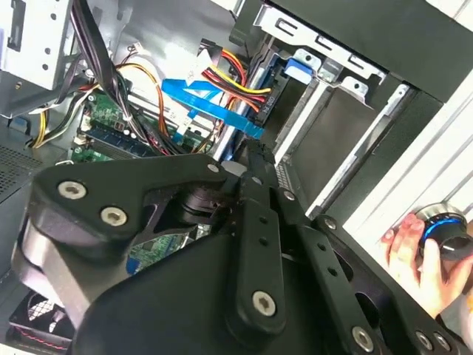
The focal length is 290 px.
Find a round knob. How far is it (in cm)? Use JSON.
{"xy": [443, 230], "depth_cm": 37.9}
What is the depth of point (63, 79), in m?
0.251
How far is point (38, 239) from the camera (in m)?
0.066
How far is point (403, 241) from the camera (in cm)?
40.1
